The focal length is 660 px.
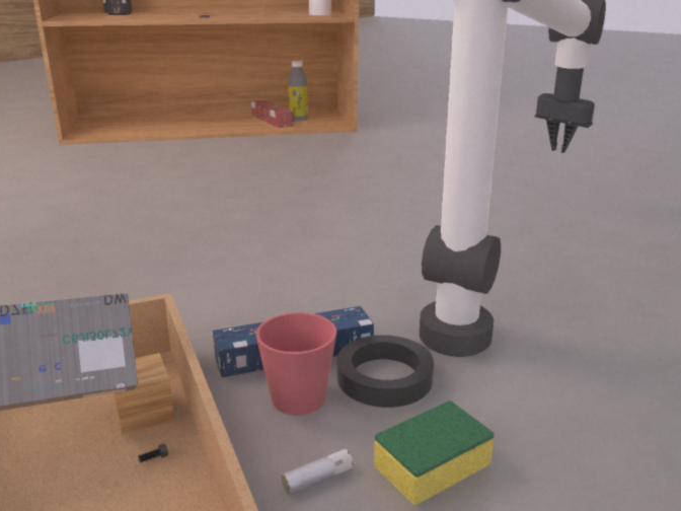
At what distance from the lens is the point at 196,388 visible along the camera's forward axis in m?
0.625

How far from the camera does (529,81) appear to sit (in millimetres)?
2549

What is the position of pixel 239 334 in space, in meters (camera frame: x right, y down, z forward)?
(-0.117, 0.091, 0.767)

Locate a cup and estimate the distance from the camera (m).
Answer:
[297, 370], 0.657 m

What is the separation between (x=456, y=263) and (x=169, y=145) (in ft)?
3.664

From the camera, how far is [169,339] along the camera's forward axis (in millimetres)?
787

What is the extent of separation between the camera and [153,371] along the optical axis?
668 millimetres

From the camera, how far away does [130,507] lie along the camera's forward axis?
572mm

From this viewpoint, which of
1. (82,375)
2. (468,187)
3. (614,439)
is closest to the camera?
(82,375)

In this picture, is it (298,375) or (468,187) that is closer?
(298,375)

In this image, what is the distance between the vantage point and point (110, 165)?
151.1 centimetres

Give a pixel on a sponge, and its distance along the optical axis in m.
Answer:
(433, 451), 0.584 m

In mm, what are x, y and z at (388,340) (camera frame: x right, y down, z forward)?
(57, 100, 780)

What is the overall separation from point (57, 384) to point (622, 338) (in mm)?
652

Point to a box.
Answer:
[24, 355]

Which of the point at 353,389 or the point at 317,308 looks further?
the point at 317,308

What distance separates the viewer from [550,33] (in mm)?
1073

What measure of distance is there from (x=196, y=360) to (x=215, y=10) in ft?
4.739

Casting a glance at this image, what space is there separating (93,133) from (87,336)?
1274 millimetres

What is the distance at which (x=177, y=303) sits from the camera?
0.913 meters
